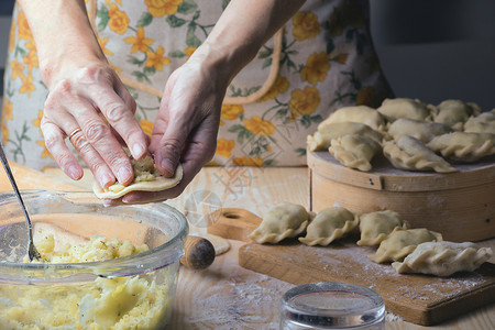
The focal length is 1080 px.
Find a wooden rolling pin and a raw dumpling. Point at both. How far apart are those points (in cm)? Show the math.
Wooden rolling pin: at (198, 253), depth: about 106.1 cm
Raw dumpling: at (141, 180), depth: about 100.2 cm
Difference in the image plane: about 8.8 cm
Depth difference = 106.1 - 100.2 = 5.9 cm
Total distance = sqrt(difference in the image plane^2 + depth difference^2) = sqrt(8.8^2 + 5.9^2) = 10.6 cm
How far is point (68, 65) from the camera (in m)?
1.108
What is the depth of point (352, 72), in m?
1.488
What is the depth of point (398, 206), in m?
1.157
